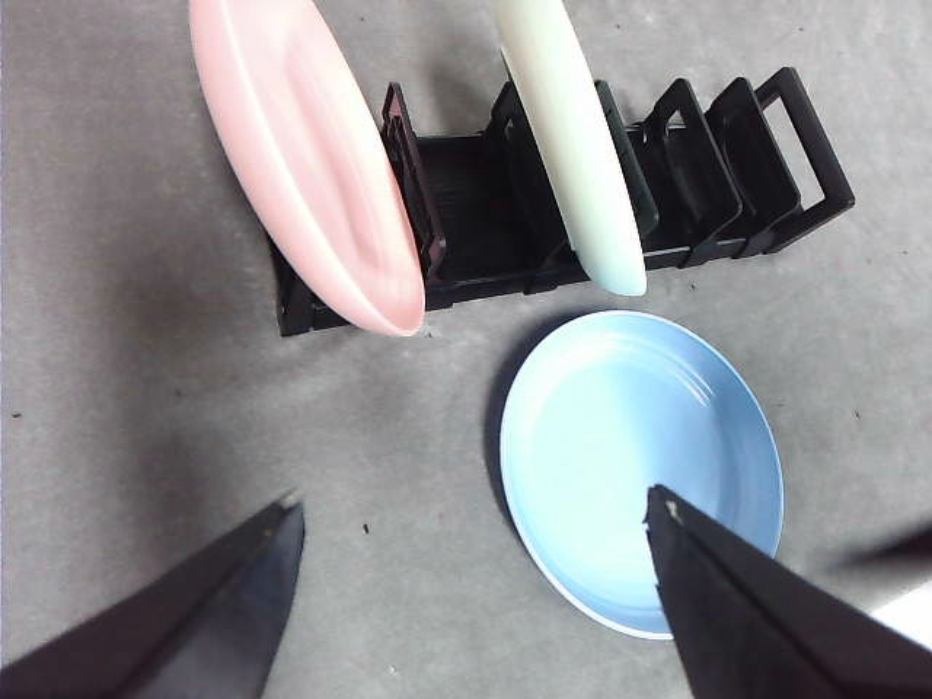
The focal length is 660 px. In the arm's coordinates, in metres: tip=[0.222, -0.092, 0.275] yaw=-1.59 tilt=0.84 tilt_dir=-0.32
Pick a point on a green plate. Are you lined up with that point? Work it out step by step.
Green plate: at (568, 131)
Spot straight below the gripper: (328, 607)
Gap right in the picture ≈ 0.069 m
Gap up in the picture ≈ 0.184 m
Picture right, in the arm's axes = (cos(yaw), sin(yaw)) = (cos(-1.59), sin(-1.59)) = (-0.019, -1.000)
Picture up, in the arm's axes = (-sin(yaw), cos(yaw)) = (1.000, -0.019)
Move = gap right * picture right + gap up * picture up = 0.069 * (-0.019, -1.000) + 0.184 * (1.000, -0.019) = (0.183, -0.072) m
Target = tip + move = (0.222, -0.092) + (0.183, -0.072) = (0.405, -0.164) m
Length of the move = sqrt(0.183^2 + (-0.072)^2) = 0.197 m
Lined up (within 0.02 m)? 0.197 >= 0.02, so no
